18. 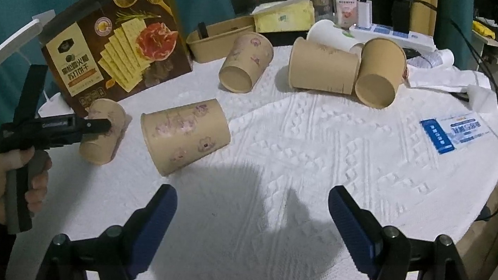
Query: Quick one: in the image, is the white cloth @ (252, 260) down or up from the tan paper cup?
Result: down
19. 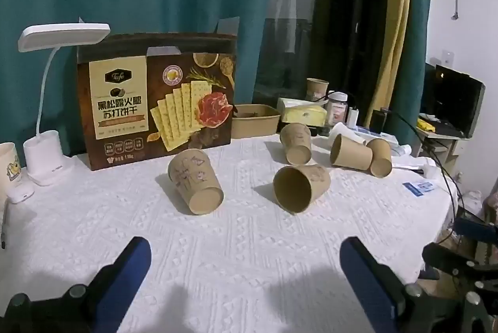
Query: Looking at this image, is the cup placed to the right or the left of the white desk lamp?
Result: right
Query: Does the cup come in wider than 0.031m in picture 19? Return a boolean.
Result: True
